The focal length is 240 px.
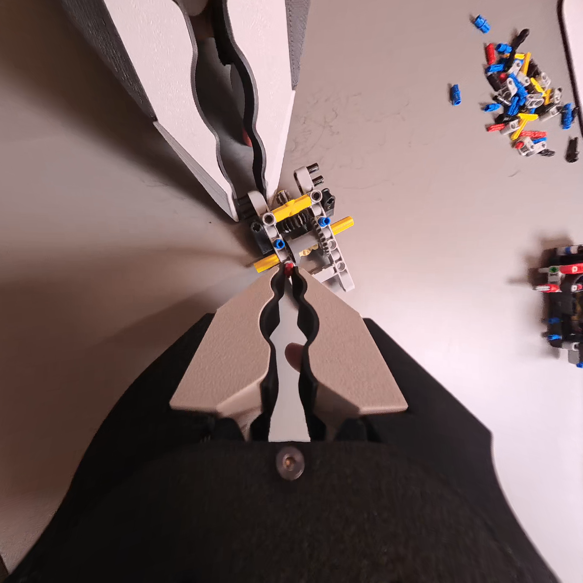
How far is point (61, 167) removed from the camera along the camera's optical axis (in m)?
0.141

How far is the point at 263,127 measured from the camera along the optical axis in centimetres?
12.3

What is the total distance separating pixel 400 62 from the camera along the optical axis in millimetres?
197

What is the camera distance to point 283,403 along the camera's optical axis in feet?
0.570

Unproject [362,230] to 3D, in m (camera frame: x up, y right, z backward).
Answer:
(0.047, 0.055, -0.189)

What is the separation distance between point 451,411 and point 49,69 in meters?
0.250

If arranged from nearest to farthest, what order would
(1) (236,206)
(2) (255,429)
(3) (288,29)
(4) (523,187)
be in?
1. (3) (288,29)
2. (1) (236,206)
3. (2) (255,429)
4. (4) (523,187)

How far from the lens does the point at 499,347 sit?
22.4 cm

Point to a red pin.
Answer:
[288, 270]

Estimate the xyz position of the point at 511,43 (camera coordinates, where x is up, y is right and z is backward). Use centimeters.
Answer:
(22.9, 20.3, -22.6)

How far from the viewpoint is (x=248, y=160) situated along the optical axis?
0.550 feet

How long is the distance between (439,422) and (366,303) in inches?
5.26

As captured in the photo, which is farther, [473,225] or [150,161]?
[473,225]

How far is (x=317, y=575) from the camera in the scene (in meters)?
0.037

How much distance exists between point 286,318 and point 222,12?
152 mm

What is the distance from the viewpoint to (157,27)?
3.57 inches

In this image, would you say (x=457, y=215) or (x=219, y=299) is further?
(x=457, y=215)

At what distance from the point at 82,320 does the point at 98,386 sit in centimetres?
4.0
